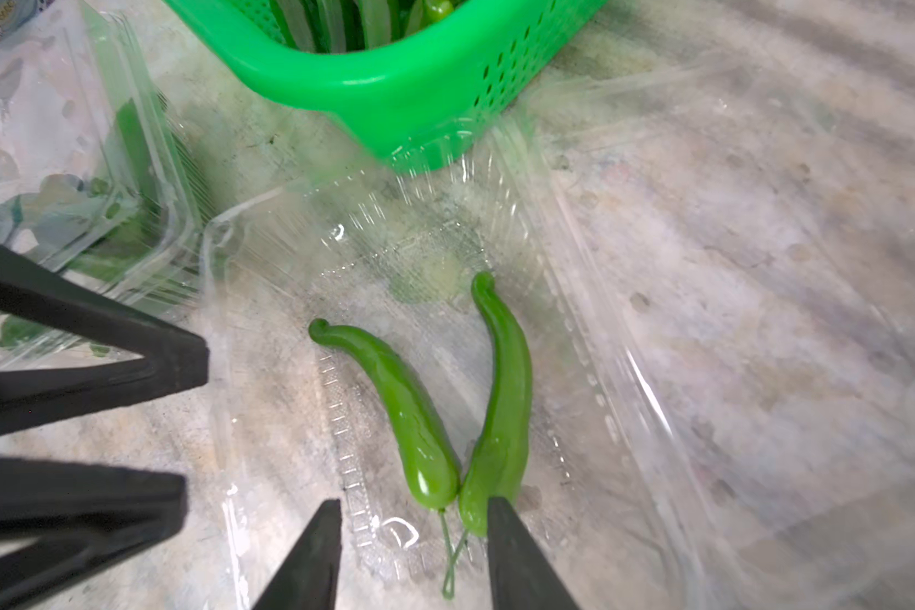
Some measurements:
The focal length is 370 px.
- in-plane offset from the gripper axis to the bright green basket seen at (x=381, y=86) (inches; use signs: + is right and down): -0.4, -3.7
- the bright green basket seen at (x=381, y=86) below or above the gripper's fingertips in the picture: above
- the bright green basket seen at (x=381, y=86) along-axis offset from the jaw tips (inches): 2.2
